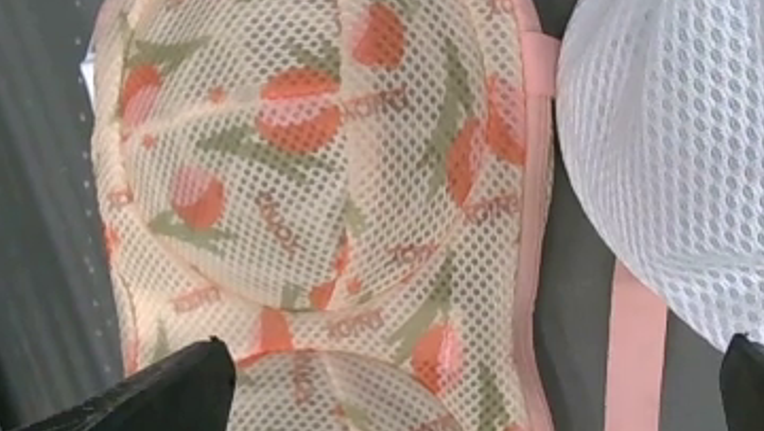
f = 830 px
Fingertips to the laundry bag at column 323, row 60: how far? 15.3cm, roughly.
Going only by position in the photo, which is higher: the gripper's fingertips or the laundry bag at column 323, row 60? In the photo, the laundry bag at column 323, row 60 appears higher than the gripper's fingertips.
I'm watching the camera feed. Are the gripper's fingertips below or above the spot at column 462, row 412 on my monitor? The gripper's fingertips appear above the spot at column 462, row 412 in the 2D image.
